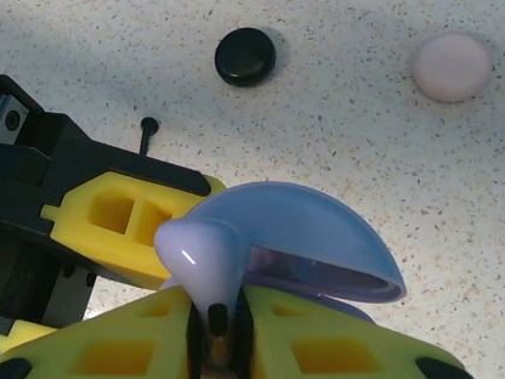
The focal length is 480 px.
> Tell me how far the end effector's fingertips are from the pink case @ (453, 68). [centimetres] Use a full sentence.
The distance from the fingertips to the pink case @ (453, 68) is 29.1 cm.
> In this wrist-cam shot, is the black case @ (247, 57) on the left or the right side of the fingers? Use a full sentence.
Aligning the TCP with the black case @ (247, 57) requires a shift to the right.
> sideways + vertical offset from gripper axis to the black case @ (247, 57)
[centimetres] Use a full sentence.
In the end effector's frame, pointing the fingers straight at the black case @ (247, 57) calls for a shift of 2.4 cm right and 3.9 cm down.
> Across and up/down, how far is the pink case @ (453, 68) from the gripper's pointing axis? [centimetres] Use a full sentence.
The sideways and vertical offset from the gripper's axis to the pink case @ (453, 68) is 16.1 cm right and 3.1 cm down.
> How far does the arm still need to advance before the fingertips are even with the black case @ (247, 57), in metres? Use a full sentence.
For the fingertips to be even with the black case @ (247, 57), the arm must advance 0.289 m.
